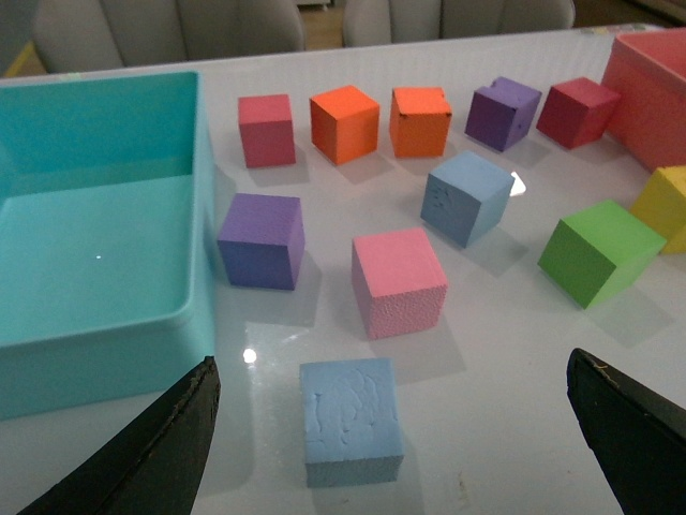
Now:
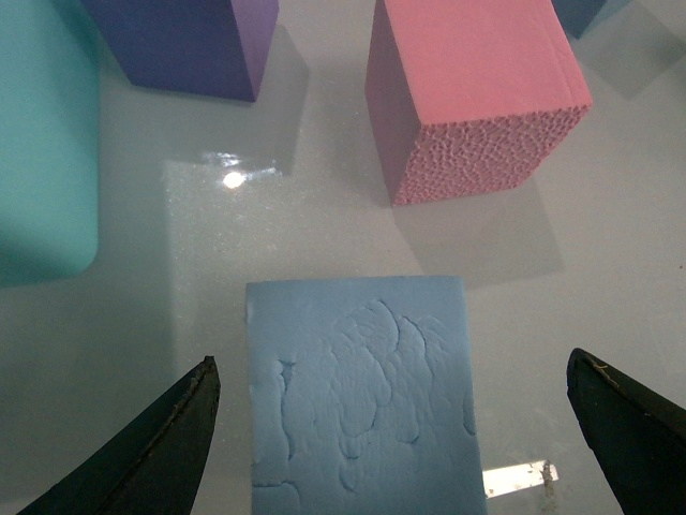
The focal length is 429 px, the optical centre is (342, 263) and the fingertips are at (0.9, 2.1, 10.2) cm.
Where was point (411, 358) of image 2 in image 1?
[370, 391]
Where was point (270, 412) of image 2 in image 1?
[311, 413]
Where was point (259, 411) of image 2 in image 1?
[307, 413]
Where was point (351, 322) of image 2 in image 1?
[344, 378]
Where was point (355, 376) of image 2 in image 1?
[346, 399]
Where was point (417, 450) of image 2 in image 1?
[373, 427]
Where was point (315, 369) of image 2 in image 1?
[330, 396]
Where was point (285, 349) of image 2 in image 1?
[317, 389]
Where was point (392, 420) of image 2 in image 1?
[363, 416]
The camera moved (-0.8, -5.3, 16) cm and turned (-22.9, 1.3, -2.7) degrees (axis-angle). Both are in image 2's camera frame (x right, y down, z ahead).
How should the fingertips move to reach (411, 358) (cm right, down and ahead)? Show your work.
Same point in image 1: (370, 391)
Lens distortion: small
Corrected for the turn = (370, 391) rotated by (22.9, -1.3, 2.7) degrees = (357, 217)
Disparity in y = 217 - 358 = -141 px
Pixels from centre = 217 - 263 = -46 px
Depth = (focal length · move down - pixels from centre · move ahead) / disparity = (429 · (-5.3) - (-46) · 16) / (-141) = (-2273.7 - (-736)) / (-141) = -1537.7 / (-141) = 10.9 cm
Right of the camera = (x - centre x) · depth / focal length = (411 - 342) · 10.9 / 429 = 1.8 cm
Down from the camera = (y - centre y) · depth / focal length = (358 - 263) · 10.9 / 429 = 2.4 cm
Offset = (right, down, depth) - fingertips = (1.8, 2.4, 10.9) - (0.9, 2.1, 10.2) = (0.9, 0.3, 0.7) cm
If I closed now, would that point be between the fingertips? yes
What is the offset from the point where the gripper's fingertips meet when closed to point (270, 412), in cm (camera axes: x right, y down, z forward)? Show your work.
Same point in image 1: (311, 413)
Lens distortion: small
Corrected for the turn = (311, 413) rotated by (22.9, -1.3, 2.7) degrees = (300, 234)
Disparity in y = 234 - 412 = -178 px
Pixels from centre = 234 - 263 = -29 px
Depth = (focal length · move down - pixels from centre · move ahead) / disparity = (429 · (-5.3) - (-29) · 16) / (-178) = (-2273.7 - (-464)) / (-178) = -1809.7 / (-178) = 10.2 cm
Right of the camera = (x - centre x) · depth / focal length = (270 - 342) · 10.2 / 429 = -1.7 cm
Down from the camera = (y - centre y) · depth / focal length = (412 - 263) · 10.2 / 429 = 3.5 cm
Offset = (right, down, depth) - fingertips = (-1.7, 3.5, 10.2) - (0.9, 2.1, 10.2) = (-2.6, 1.4, 0.0) cm
If I closed now, would that point be between the fingertips? maybe
